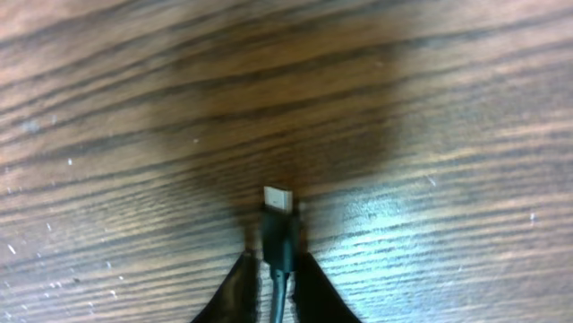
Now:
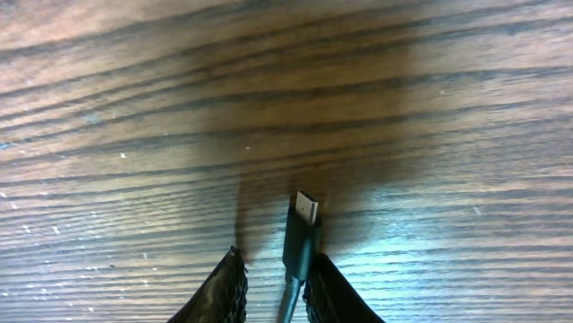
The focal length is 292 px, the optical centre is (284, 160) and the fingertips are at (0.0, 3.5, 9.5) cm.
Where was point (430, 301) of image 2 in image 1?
[401, 278]
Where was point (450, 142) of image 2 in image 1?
[395, 114]
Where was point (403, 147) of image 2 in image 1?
[349, 124]
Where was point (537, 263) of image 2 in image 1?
[497, 227]
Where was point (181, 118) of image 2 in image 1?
[123, 117]
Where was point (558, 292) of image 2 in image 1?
[521, 254]
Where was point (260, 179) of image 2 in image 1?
[214, 172]
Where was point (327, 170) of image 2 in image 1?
[278, 155]
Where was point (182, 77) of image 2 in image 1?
[117, 74]
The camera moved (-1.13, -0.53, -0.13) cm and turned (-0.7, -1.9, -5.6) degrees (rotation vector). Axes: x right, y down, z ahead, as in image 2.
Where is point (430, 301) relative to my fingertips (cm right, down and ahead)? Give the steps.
Same point in image 1: (401, 278)
Lens distortion: small
With the camera's turn undone = (401, 278) rotated by (0.7, 1.9, 5.6) degrees = (400, 287)
Disparity in x = 400 − 430 = -30 px
Pixels from centre = 400 − 284 = 116 px
Depth = (focal length × move right − pixels from centre × move ahead) ÷ disparity = (292 × (-1.13) − 116 × (-0.13)) ÷ (-30) = (-329.96 − (-15.08)) ÷ (-30) = -314.88 ÷ (-30) = 10.5 cm
Right of the camera = (x − centre x) × depth ÷ focal length = (430 − 284) × 10.5 ÷ 292 = 5.2 cm
Down from the camera = (y − centre y) × depth ÷ focal length = (301 − 160) × 10.5 ÷ 292 = 5.1 cm
Offset = (right, down, depth) − fingertips = (5.2, 5.1, 10.5) − (0.0, 3.5, 9.5) = (5.2, 1.6, 1.0) cm
Would the fingertips close on that exact spot? no
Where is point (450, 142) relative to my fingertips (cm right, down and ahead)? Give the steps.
Same point in image 1: (395, 114)
Lens distortion: small
With the camera's turn undone = (395, 114) rotated by (0.7, 1.9, 5.6) degrees = (411, 121)
Disparity in x = 411 − 450 = -39 px
Pixels from centre = 411 − 284 = 127 px
Depth = (focal length × move right − pixels from centre × move ahead) ÷ disparity = (292 × (-1.13) − 127 × (-0.13)) ÷ (-39) = (-329.96 − (-16.51)) ÷ (-39) = -313.45 ÷ (-39) = 8.0 cm
Right of the camera = (x − centre x) × depth ÷ focal length = (450 − 284) × 8.0 ÷ 292 = 4.5 cm
Down from the camera = (y − centre y) × depth ÷ focal length = (142 − 160) × 8.0 ÷ 292 = -0.5 cm
Offset = (right, down, depth) − fingertips = (4.5, -0.5, 8.0) − (0.0, 3.5, 9.5) = (4.5, -4.0, -1.5) cm
Would the fingertips close on that exact spot? no
